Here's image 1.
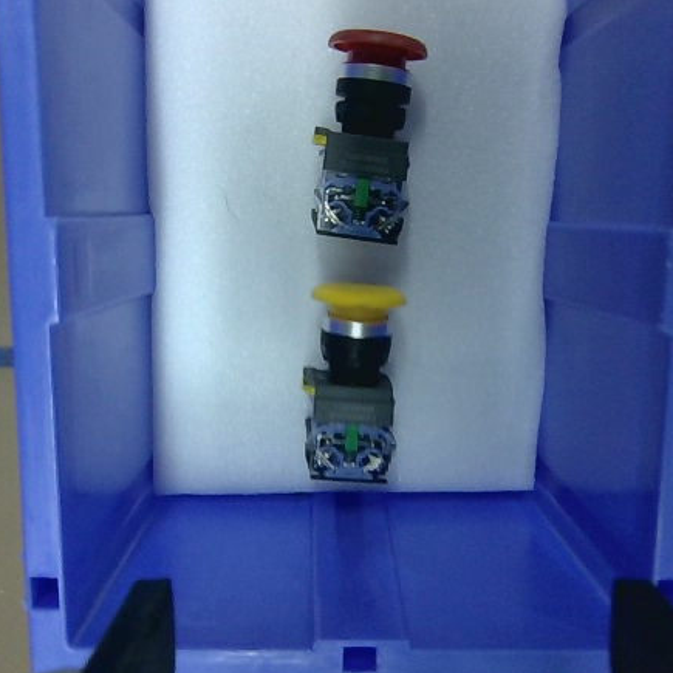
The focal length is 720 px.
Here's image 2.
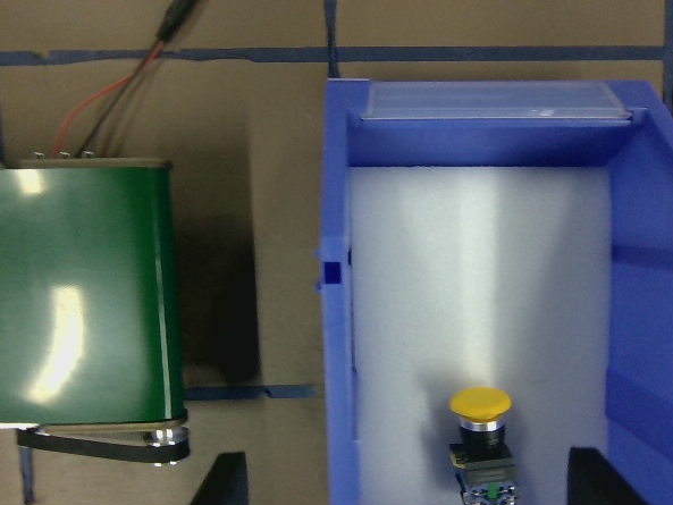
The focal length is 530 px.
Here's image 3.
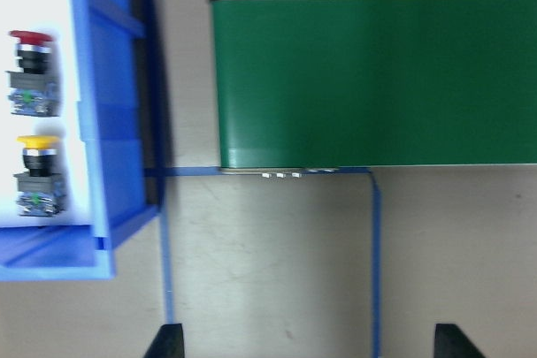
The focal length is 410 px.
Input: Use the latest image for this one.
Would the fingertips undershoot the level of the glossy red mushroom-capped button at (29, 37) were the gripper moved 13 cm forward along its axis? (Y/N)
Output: Y
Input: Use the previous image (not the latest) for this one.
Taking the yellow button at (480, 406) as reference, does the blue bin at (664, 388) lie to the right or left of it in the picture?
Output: right
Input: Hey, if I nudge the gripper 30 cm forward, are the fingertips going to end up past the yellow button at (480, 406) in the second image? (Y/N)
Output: Y
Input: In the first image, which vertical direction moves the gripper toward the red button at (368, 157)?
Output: up
